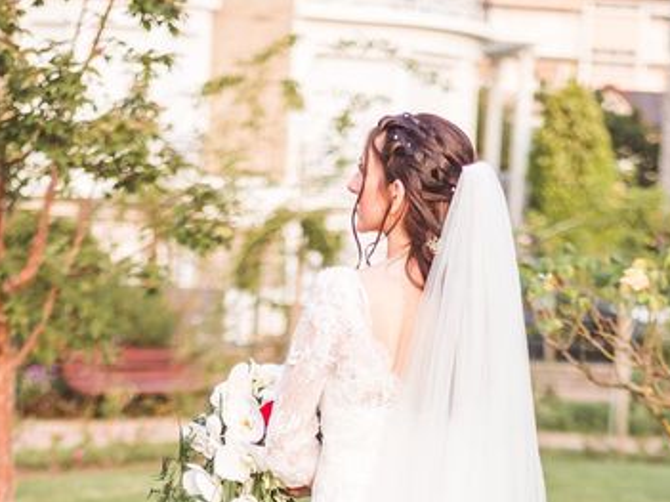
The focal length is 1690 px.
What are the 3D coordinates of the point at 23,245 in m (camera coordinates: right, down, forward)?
(-2.15, -0.04, 11.81)

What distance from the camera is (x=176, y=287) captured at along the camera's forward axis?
16782 millimetres

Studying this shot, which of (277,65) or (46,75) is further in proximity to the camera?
(277,65)

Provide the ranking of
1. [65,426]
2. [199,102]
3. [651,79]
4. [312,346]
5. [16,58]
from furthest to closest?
[651,79], [65,426], [199,102], [16,58], [312,346]

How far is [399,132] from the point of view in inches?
160

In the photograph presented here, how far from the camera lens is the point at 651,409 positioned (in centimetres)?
624

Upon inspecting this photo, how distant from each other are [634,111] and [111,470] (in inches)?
1243

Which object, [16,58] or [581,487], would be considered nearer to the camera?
[16,58]

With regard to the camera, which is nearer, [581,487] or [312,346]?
[312,346]

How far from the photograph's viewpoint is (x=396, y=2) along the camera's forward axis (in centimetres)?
2452

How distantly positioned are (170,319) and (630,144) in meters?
27.7

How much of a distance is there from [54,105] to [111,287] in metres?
7.99

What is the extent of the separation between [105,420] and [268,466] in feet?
38.2

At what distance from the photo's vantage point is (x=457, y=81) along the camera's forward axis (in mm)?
25101

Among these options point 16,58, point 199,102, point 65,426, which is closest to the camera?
point 16,58

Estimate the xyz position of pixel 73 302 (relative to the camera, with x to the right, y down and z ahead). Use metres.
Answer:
(-1.49, 0.30, 9.72)

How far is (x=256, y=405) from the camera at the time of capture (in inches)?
173

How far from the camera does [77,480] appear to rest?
514 inches

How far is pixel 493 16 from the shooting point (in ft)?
169

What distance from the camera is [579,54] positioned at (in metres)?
52.4

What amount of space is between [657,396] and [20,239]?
660cm

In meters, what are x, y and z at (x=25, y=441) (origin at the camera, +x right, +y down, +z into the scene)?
(-2.64, 1.63, 14.52)

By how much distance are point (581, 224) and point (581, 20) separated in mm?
35908
